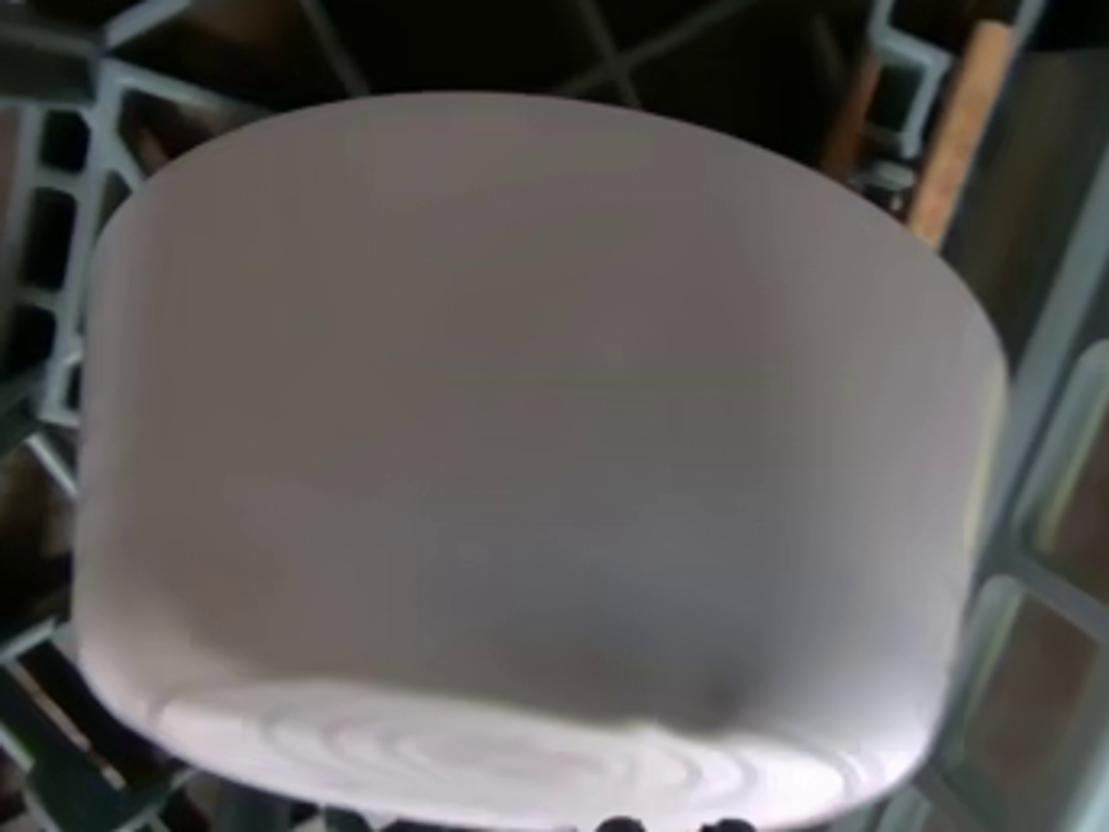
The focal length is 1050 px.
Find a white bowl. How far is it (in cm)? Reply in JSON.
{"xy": [527, 440], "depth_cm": 9.5}
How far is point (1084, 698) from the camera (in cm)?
14.6
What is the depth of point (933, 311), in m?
0.109
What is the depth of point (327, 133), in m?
0.095
